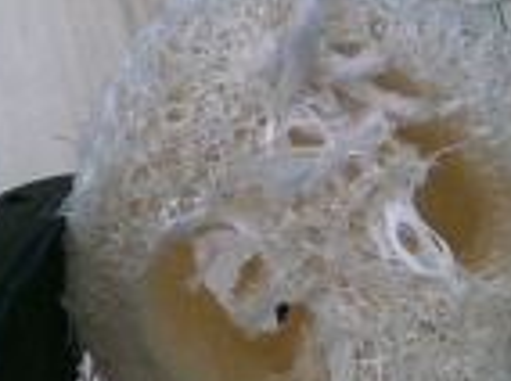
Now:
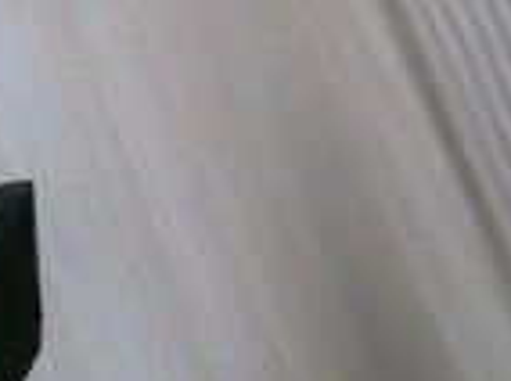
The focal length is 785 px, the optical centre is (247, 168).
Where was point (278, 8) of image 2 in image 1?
hidden
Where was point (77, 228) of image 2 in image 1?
out of view
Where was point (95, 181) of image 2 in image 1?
out of view
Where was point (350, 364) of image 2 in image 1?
out of view
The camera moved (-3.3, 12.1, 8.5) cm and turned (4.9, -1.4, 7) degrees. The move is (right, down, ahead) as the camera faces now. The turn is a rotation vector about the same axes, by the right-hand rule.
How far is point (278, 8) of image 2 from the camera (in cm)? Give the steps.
Same point in image 1: hidden, so can't triangulate
Depth ≈ 19.2 cm
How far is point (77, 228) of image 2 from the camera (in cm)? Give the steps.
Same point in image 1: out of view, so can't triangulate
Depth ≈ 19.1 cm
